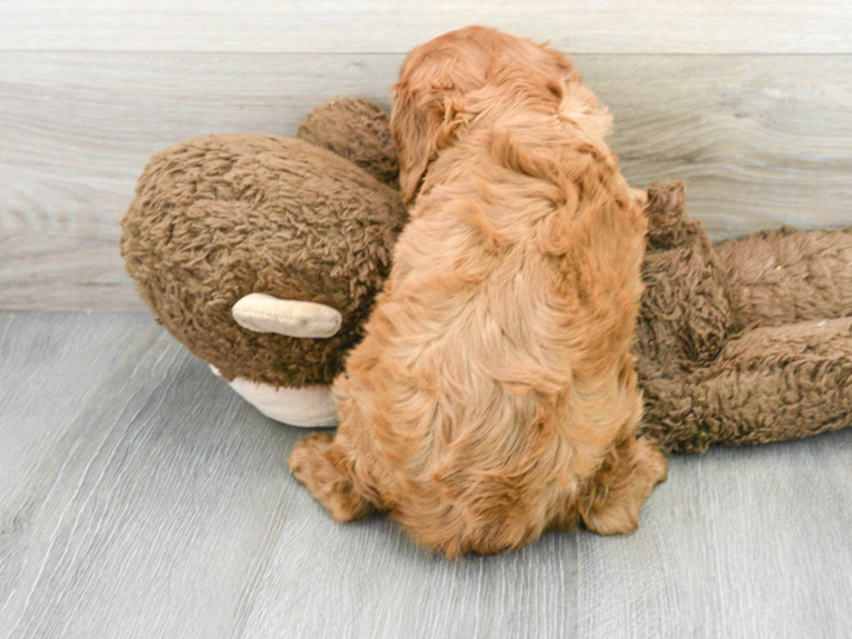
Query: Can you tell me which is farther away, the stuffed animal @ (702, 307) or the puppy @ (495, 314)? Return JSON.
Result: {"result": "stuffed animal"}
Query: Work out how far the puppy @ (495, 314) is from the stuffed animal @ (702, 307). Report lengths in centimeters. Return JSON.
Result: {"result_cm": 17}
